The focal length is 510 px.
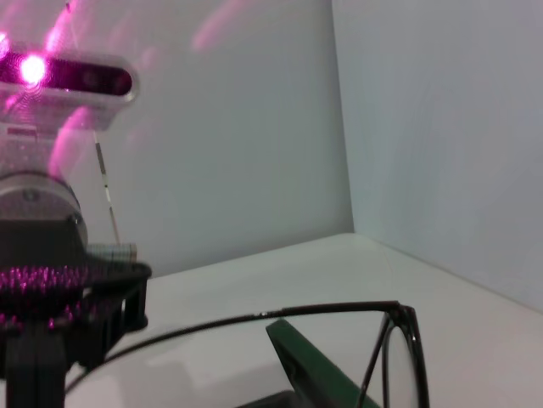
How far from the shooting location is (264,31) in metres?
0.78

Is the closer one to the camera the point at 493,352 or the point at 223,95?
the point at 493,352

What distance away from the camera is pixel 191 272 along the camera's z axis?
803mm

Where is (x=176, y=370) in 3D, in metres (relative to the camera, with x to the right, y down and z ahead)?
(-0.105, 0.170, 0.535)

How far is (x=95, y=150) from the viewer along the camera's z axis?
722mm

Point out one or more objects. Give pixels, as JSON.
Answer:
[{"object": "glasses", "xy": [396, 361]}]

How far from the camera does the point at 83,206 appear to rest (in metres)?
0.73

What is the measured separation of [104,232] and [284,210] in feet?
0.96

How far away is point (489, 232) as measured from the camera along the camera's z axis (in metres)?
0.60

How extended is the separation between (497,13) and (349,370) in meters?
0.38

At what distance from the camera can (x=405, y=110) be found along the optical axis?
69.0 centimetres

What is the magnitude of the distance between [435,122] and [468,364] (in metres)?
0.29

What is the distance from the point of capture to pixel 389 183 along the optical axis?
77.1cm

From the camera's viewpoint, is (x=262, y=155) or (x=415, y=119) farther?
(x=262, y=155)

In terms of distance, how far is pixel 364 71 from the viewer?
764 millimetres

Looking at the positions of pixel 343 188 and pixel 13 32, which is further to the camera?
pixel 343 188

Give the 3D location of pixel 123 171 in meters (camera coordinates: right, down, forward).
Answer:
(-0.222, -0.050, 0.746)

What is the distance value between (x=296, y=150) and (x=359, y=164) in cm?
10.7
